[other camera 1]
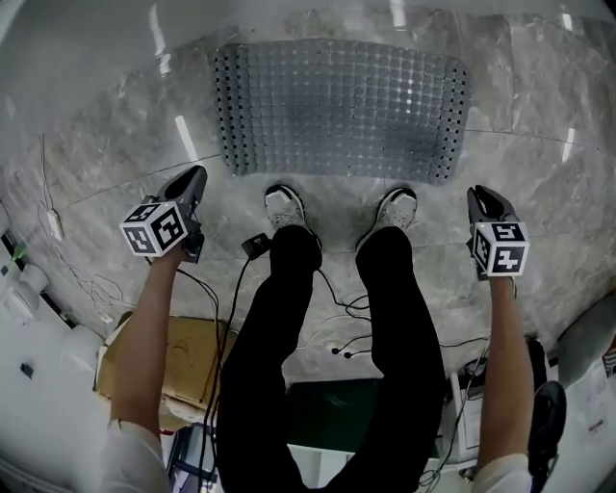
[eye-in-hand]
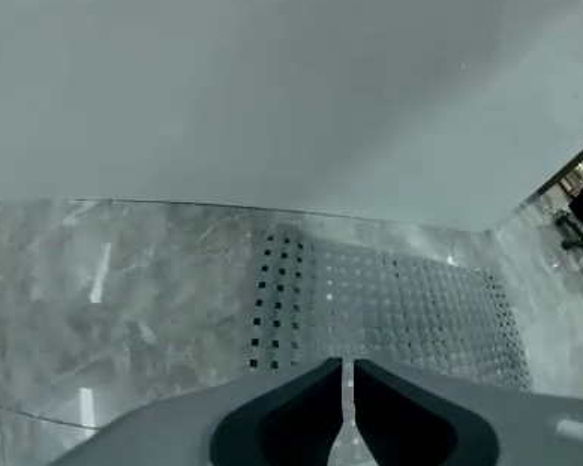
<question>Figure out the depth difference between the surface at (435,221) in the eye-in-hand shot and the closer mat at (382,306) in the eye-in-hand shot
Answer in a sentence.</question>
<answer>The surface at (435,221) in the eye-in-hand shot sits deeper in the scene than the mat at (382,306) in the eye-in-hand shot, by 14.7 centimeters.</answer>
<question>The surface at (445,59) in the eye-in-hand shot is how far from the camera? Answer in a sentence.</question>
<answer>The surface at (445,59) in the eye-in-hand shot is at a depth of 22.7 centimeters.</answer>
